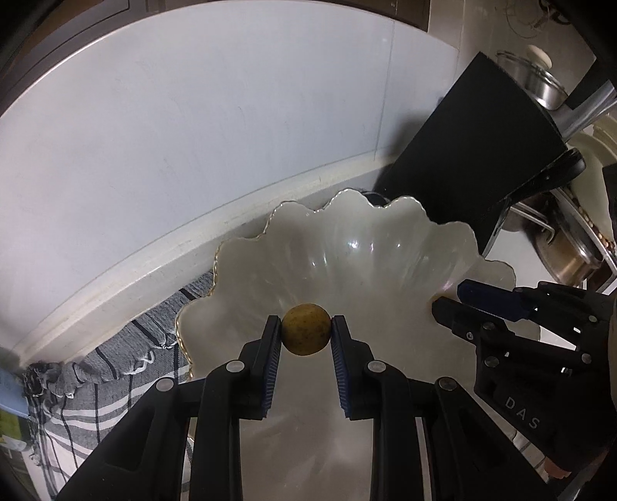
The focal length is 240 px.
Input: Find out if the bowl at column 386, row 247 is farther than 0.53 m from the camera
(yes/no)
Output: no
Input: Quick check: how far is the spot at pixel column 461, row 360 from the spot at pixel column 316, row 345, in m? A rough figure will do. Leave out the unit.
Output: 0.16
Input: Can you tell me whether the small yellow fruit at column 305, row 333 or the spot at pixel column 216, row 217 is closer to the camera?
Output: small yellow fruit at column 305, row 333
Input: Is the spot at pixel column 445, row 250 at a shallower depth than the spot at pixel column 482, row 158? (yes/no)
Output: no
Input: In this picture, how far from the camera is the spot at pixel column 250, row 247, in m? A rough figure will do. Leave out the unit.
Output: 0.18
